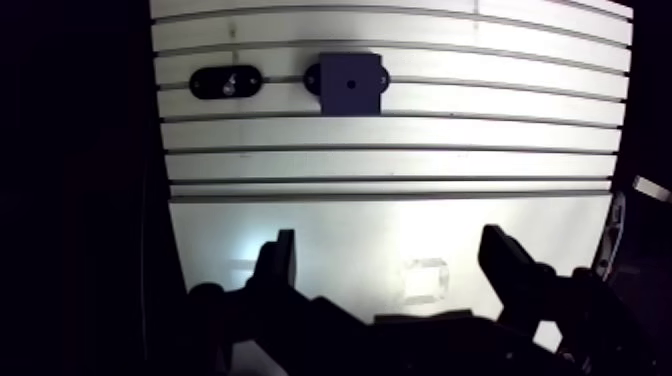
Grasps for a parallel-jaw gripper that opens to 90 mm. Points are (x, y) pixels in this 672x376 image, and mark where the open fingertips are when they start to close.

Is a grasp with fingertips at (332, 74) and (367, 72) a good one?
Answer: No

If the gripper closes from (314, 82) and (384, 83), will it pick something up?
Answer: Yes

